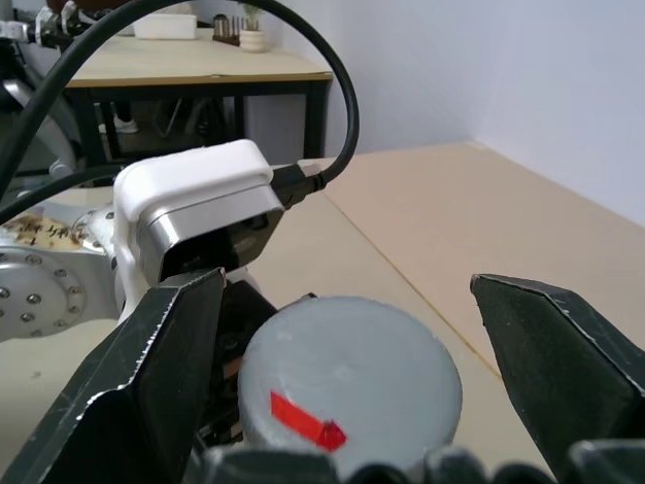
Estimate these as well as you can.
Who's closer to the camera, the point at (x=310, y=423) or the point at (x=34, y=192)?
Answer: point at (x=310, y=423)
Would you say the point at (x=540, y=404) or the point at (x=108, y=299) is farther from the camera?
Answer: point at (x=108, y=299)
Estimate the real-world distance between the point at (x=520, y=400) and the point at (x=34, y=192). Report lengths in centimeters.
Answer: 19.1
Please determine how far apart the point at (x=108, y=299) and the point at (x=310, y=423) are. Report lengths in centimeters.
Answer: 16.0
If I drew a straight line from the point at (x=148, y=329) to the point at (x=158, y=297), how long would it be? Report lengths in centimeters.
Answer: 0.9
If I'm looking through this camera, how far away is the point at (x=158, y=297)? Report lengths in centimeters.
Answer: 7.3
